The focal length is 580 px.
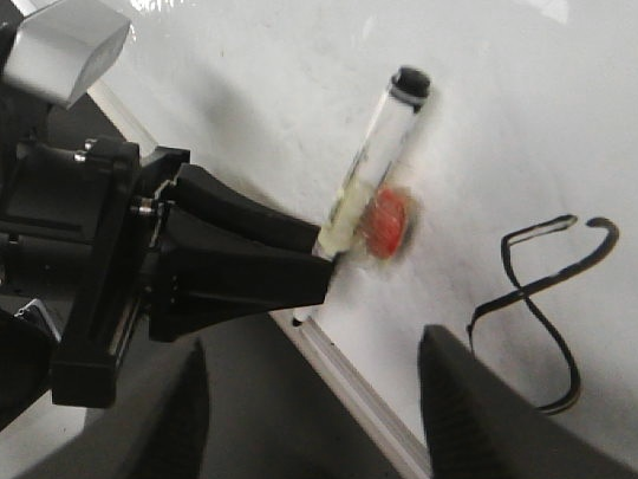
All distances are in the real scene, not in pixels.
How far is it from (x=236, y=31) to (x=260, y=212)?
0.443 feet

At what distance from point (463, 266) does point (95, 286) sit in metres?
0.137

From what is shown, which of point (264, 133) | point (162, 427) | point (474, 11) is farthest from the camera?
point (264, 133)

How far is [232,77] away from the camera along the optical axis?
13.25 inches

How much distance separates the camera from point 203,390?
11.1 centimetres

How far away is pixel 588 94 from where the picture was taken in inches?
7.19

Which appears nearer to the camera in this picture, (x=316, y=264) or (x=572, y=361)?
(x=572, y=361)

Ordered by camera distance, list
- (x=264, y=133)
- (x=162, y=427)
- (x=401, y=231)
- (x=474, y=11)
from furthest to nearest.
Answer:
(x=264, y=133) > (x=401, y=231) > (x=474, y=11) > (x=162, y=427)

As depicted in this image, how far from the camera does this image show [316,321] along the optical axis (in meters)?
0.314

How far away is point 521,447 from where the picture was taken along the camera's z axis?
0.073m

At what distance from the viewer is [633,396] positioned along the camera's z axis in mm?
190

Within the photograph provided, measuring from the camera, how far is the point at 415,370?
0.863 feet

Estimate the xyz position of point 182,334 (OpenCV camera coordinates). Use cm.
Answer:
(-5.5, 3.8, 23.6)

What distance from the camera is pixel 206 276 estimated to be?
0.737 feet

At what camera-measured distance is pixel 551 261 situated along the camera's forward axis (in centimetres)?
20.2

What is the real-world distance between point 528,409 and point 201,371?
0.058 metres

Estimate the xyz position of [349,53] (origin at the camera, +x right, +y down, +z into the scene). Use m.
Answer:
(0.014, -0.084, 0.258)

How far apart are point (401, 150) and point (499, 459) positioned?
0.184 m

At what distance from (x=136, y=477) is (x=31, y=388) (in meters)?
0.430

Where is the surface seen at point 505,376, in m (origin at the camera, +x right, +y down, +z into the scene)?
(0.071, 0.052, 0.226)

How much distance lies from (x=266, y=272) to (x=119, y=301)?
0.059 m

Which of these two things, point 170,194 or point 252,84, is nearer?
point 170,194
